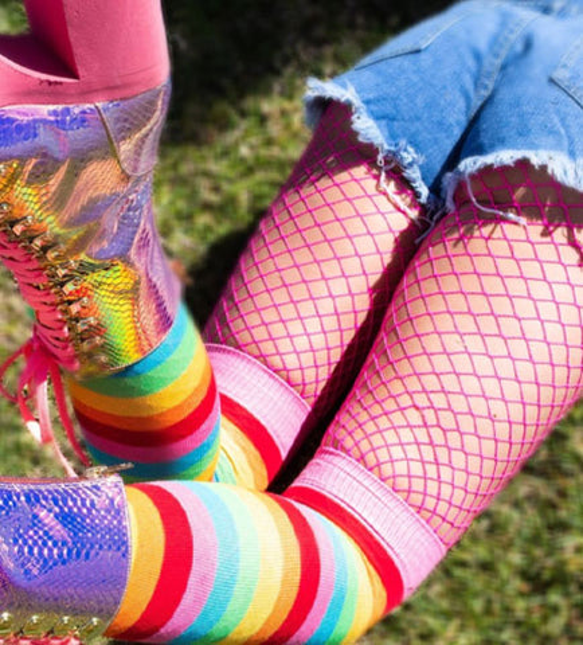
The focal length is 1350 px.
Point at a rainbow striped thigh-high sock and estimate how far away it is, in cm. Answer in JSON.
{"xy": [155, 410], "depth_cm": 107.5}
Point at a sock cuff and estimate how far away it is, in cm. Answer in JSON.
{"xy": [374, 513], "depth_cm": 115.9}
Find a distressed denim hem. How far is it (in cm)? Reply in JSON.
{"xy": [367, 132], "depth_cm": 122.8}
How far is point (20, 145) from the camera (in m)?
0.900
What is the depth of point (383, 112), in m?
1.233
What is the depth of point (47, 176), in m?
0.926
